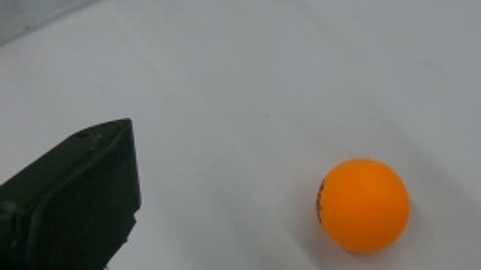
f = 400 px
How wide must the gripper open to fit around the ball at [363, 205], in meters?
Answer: About 0.038 m.
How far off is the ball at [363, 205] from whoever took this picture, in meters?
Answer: About 0.156 m.
